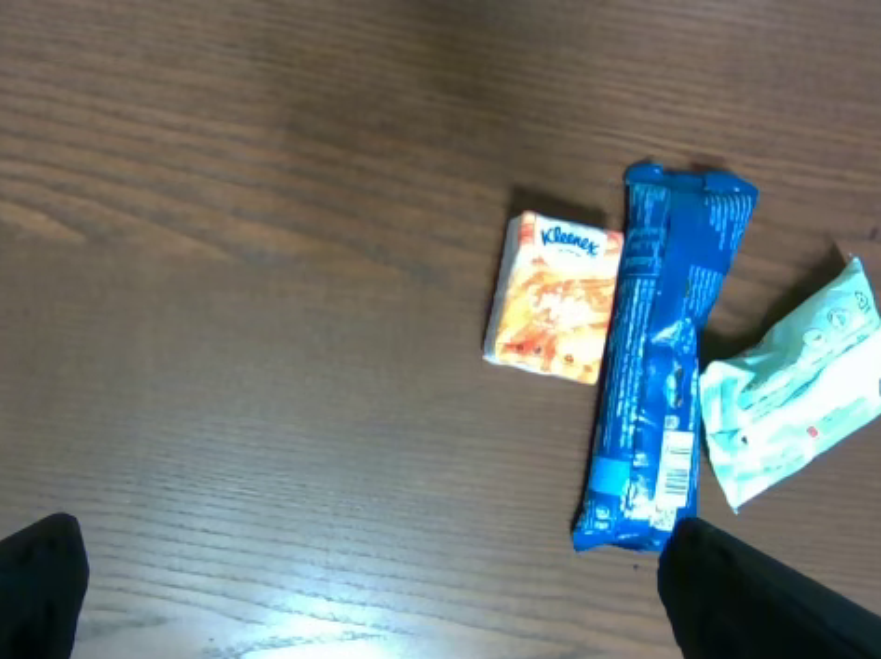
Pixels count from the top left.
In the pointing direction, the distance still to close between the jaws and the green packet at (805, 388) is 17 centimeters.
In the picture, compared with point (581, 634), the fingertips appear higher.
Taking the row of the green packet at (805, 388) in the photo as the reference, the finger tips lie below it.
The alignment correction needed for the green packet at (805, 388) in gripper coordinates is 20 centimeters to the right and 7 centimeters down.
